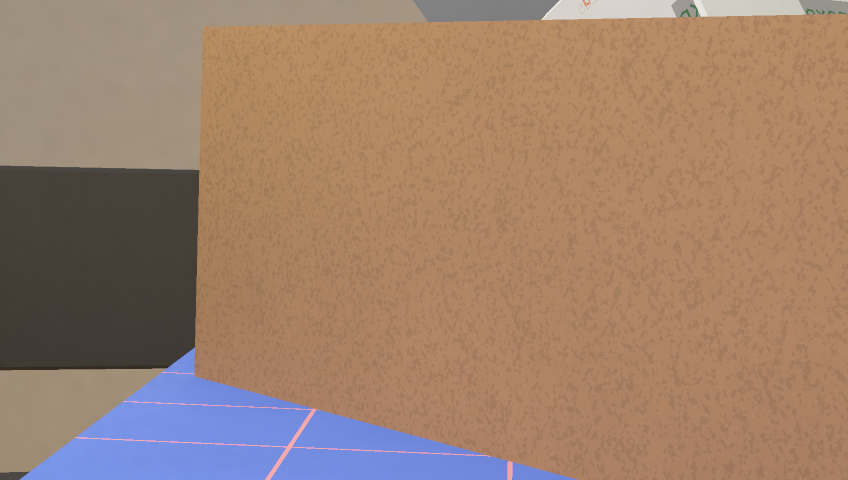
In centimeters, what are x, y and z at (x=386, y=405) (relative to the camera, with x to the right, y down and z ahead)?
(-0.7, 3.1, 33.5)

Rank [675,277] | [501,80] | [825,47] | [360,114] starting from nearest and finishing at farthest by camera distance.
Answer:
[825,47], [675,277], [501,80], [360,114]

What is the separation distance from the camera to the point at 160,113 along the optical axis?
348.7cm

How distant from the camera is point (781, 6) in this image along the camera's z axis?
13.10 inches

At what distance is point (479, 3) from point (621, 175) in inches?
11.04

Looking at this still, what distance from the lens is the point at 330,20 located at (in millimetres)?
3296

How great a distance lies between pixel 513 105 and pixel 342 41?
51 mm

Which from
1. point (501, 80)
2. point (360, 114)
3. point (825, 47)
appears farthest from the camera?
point (360, 114)

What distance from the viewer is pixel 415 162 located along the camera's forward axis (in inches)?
12.84

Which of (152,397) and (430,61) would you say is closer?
(430,61)

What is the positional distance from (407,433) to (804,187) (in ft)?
0.336

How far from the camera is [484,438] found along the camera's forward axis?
1.026 ft

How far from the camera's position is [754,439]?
265 mm

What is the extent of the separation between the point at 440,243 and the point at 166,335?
79.85 inches

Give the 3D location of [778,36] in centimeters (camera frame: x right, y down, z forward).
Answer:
(5.1, -2.9, 26.0)

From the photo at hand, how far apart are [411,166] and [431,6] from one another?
24.0 centimetres

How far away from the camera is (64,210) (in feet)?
7.437

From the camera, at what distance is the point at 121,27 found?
3521mm

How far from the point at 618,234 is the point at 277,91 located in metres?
0.100

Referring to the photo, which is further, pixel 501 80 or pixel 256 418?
pixel 256 418

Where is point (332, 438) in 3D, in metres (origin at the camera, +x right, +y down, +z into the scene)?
(-0.016, 0.036, 0.323)

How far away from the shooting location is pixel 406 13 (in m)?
3.221
